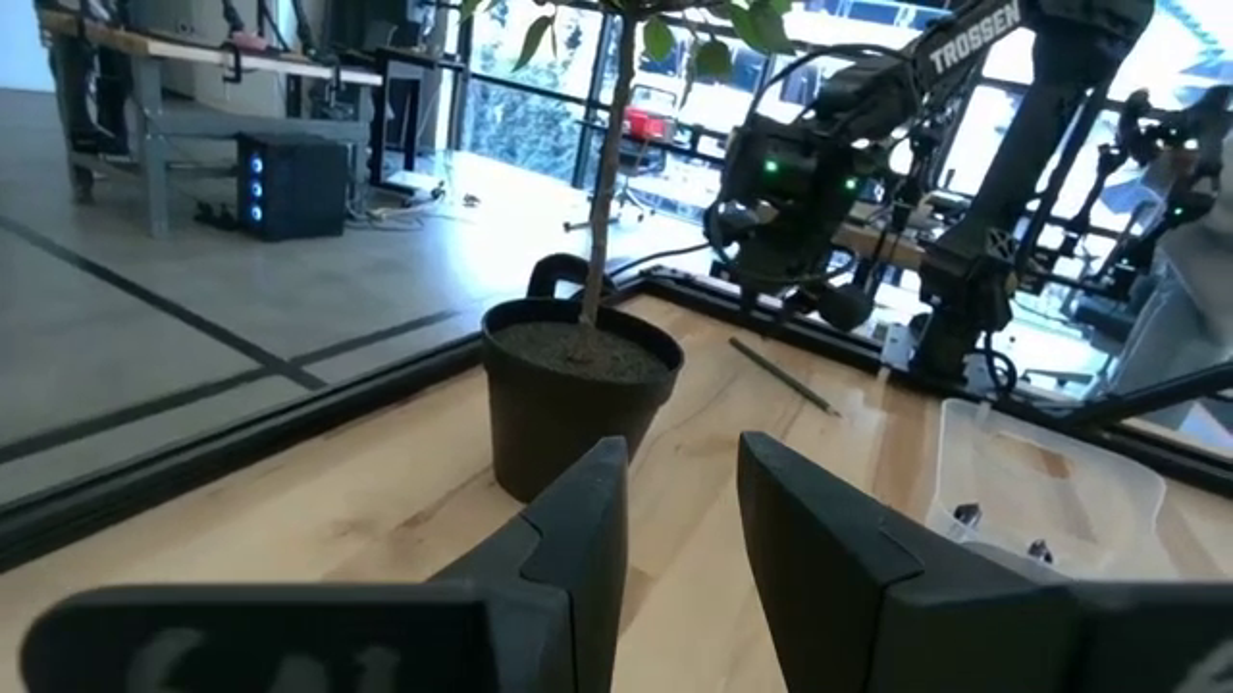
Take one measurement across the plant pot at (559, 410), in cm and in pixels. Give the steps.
True span ≈ 10.5 cm
Opposite edges: (489, 403), (674, 386)
Span in pixels = √((674 − 489)² + (403 − 386)²) = 186 px
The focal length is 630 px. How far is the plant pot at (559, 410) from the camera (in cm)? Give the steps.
Distance = focal length × true span ÷ span in pixels = 630 × 10.5 ÷ 186 = 35.6 cm
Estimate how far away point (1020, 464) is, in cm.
57.5
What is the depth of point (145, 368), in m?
1.89
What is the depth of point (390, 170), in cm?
467.6
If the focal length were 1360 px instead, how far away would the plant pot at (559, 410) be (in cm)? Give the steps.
Distance = focal length × true span ÷ span in pixels = 1360 × 10.5 ÷ 186 = 76.8 cm
